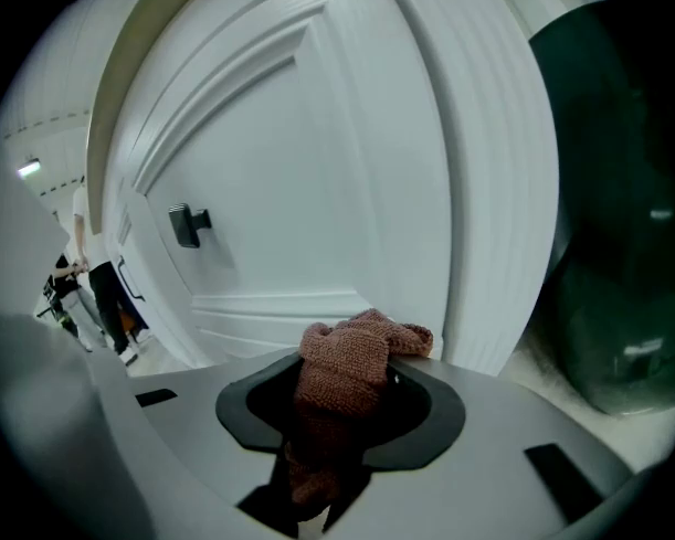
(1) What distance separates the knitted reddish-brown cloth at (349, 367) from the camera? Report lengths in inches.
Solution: 2.8 in
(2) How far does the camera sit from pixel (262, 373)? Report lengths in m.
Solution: 0.068 m
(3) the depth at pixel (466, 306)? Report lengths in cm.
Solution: 7.0 cm
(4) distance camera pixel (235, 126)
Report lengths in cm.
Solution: 6.1 cm
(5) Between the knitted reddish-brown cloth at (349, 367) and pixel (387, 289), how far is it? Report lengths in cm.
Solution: 4.1 cm
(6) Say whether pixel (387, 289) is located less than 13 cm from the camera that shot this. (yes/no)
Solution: yes
